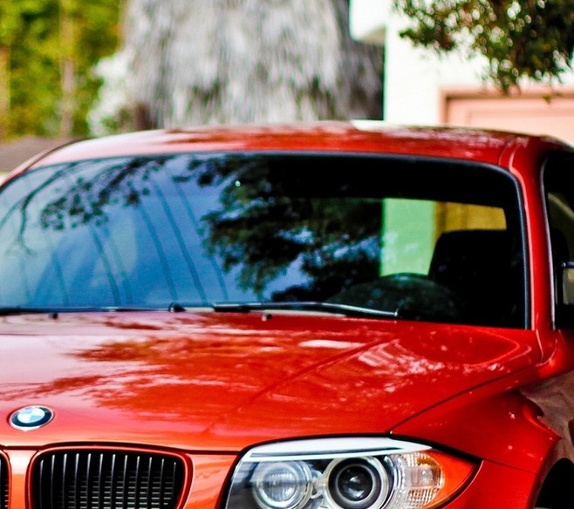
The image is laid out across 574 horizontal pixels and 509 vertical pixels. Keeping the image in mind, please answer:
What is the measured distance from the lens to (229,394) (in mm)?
4953

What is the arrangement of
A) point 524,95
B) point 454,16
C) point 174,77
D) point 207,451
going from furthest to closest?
point 174,77, point 524,95, point 454,16, point 207,451

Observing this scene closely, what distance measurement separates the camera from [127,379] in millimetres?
5057

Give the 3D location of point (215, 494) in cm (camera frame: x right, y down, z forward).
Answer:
(-14, 49, 474)

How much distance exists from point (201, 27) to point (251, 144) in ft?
52.4

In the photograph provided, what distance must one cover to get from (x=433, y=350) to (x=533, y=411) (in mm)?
278

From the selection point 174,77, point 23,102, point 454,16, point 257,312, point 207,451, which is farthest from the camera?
point 23,102

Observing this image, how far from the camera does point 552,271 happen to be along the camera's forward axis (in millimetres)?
5956

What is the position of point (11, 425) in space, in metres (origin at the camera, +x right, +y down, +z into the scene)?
(-0.58, 0.36, 4.87)

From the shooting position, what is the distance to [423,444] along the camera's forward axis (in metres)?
4.84

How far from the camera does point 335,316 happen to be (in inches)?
225

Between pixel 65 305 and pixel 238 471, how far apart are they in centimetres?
141

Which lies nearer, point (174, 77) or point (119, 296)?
point (119, 296)

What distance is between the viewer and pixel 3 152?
3167cm

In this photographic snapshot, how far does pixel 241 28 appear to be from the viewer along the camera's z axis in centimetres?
2220

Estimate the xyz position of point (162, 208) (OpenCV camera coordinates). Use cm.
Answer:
(-34, -12, 632)

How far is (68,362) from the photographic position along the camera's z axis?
5.21 metres

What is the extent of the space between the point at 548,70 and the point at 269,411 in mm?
3964

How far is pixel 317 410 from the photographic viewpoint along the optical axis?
4867 millimetres

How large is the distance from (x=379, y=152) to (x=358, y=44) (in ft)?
52.0

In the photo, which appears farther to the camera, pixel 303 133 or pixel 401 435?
pixel 303 133

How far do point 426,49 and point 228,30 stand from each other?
13.2 m

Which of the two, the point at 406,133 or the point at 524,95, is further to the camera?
the point at 524,95
